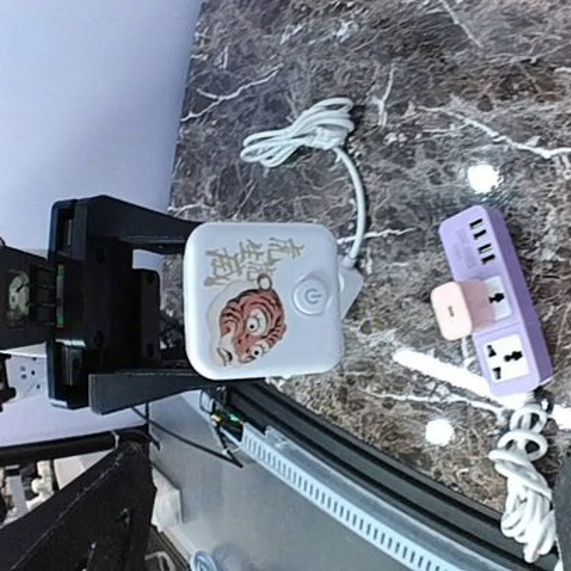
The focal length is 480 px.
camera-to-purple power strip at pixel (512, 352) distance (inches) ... 14.3
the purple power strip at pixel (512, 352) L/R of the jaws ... right
